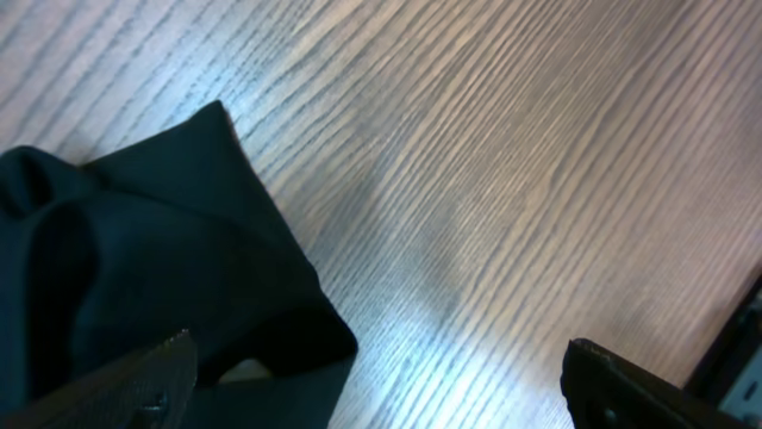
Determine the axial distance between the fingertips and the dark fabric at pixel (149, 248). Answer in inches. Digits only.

3.2

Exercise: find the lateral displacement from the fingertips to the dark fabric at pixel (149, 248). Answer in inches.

left 4.2

